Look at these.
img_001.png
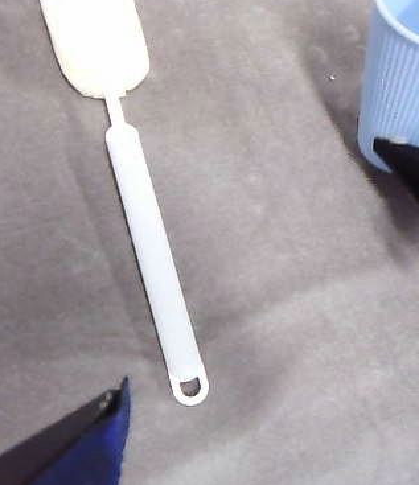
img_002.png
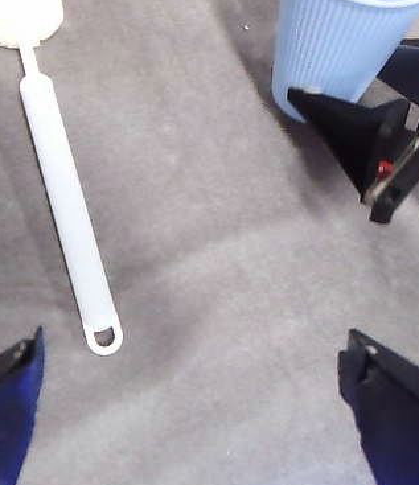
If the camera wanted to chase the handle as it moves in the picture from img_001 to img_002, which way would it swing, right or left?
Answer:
Left
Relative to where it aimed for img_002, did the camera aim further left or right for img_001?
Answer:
Left
